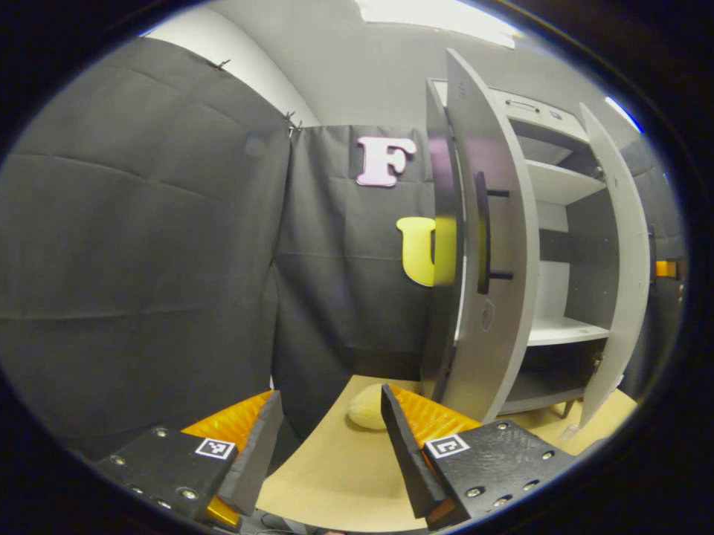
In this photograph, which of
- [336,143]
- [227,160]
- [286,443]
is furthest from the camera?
[336,143]

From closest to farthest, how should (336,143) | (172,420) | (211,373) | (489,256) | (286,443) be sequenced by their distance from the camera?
1. (489,256)
2. (172,420)
3. (211,373)
4. (286,443)
5. (336,143)

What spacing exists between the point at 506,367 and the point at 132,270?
0.727 m

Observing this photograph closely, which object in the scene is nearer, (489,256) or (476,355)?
(489,256)

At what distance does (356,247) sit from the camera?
973mm

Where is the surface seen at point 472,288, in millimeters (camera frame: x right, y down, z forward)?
(203, 40, 379)

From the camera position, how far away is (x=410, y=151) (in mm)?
1065

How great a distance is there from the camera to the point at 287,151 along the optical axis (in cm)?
108.4

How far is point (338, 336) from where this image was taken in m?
0.948

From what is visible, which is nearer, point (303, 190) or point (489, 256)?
point (489, 256)

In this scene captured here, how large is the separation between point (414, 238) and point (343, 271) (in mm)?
329

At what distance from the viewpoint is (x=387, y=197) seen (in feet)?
3.332

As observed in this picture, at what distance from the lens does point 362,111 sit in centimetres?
248.2

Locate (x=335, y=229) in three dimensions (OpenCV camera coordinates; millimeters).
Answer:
(-88, -181, 993)

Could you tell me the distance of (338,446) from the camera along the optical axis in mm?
423

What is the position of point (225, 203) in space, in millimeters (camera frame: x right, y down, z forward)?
(-446, -255, 704)

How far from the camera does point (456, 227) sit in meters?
0.435

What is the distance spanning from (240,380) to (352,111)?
132.16 inches

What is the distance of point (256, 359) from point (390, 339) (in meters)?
0.546

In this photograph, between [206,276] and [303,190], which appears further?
[303,190]

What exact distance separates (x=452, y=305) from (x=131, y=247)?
0.745 m

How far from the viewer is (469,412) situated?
238 mm

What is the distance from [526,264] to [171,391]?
82.8cm
